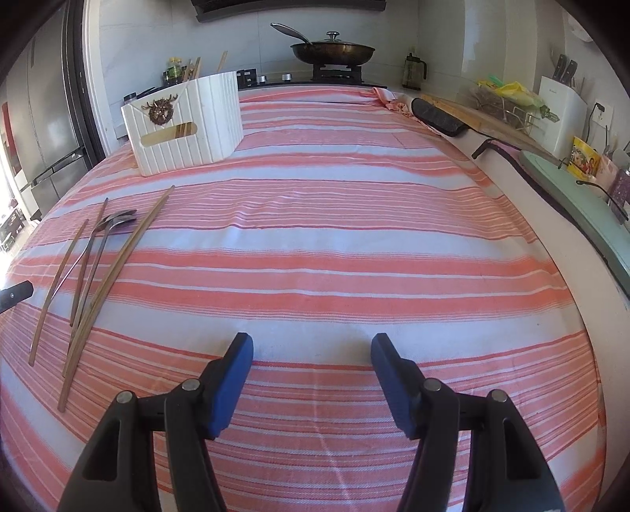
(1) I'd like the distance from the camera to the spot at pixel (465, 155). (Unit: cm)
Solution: About 29.9 cm.
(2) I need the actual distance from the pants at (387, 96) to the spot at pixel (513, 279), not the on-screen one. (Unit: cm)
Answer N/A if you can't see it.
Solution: N/A
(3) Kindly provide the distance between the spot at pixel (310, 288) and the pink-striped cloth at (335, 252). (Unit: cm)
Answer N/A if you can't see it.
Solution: About 3.7 cm.
